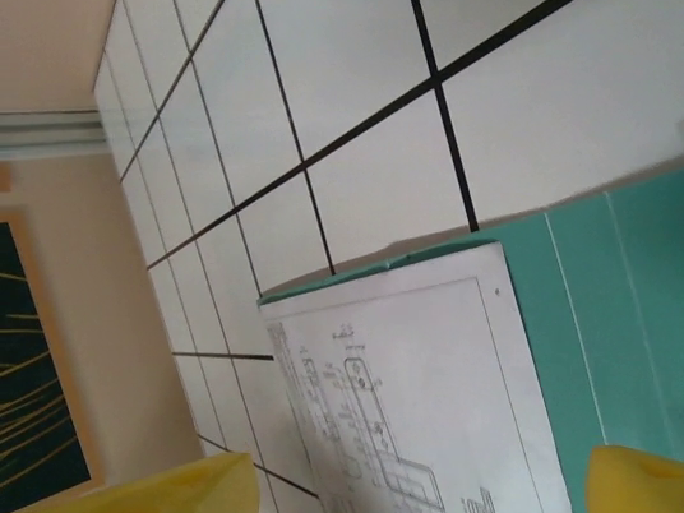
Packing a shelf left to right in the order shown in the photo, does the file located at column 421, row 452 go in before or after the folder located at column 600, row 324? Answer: before
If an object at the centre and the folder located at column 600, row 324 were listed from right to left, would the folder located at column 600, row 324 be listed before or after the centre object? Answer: before
